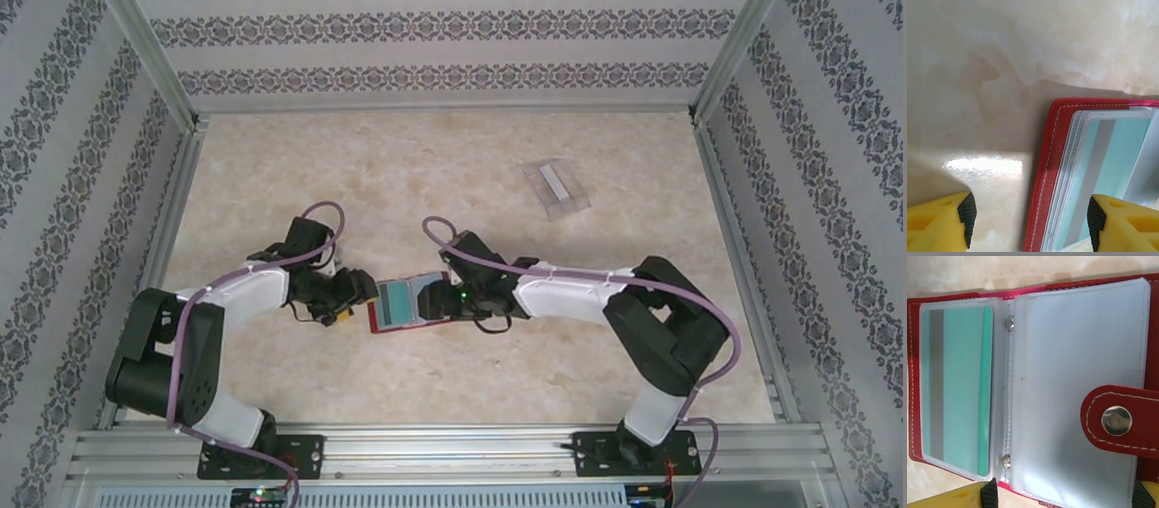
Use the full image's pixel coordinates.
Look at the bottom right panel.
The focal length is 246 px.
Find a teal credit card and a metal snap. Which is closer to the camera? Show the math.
Teal credit card: pixel (957, 386), depth ~ 13.1 cm
Metal snap: pixel (1117, 421), depth ~ 8.7 cm
Compare the depths: 8.7 < 13.1
Closer: metal snap
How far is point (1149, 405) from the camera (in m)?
0.082
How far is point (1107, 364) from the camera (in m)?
0.092
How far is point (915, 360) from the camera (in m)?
0.151
